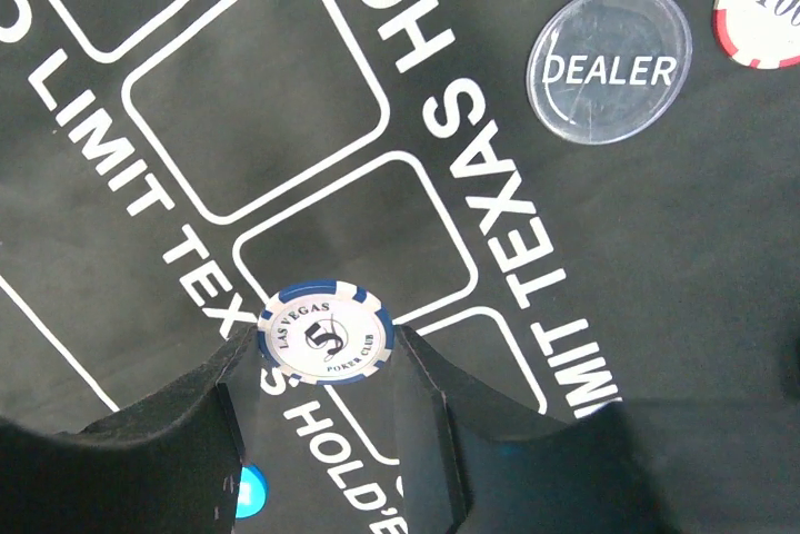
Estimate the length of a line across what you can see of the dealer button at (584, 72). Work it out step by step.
Physical size ≈ 5.1 cm
Opposite edges: (528, 72), (687, 72)
Size in the image = 687 - 528 = 159 px
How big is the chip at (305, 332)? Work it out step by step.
Physical size ≈ 3.9 cm
Opposite edges: (259, 332), (392, 332)
Size in the image = 392 - 259 = 133 px
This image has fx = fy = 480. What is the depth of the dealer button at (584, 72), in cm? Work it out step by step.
Distance from the camera = focal length × physical size / size in the image = 480 × 5.1 / 159 = 15.4 cm
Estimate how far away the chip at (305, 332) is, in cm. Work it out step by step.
Distance from the camera = focal length × physical size / size in the image = 480 × 3.9 / 133 = 14.1 cm
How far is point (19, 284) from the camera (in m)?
0.25
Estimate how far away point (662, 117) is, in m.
0.17
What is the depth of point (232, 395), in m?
0.11
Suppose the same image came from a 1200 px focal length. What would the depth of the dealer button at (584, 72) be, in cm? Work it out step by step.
Distance from the camera = focal length × physical size / size in the image = 1200 × 5.1 / 159 = 38.5 cm
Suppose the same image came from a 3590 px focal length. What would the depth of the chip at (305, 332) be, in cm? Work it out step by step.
Distance from the camera = focal length × physical size / size in the image = 3590 × 3.9 / 133 = 105.3 cm
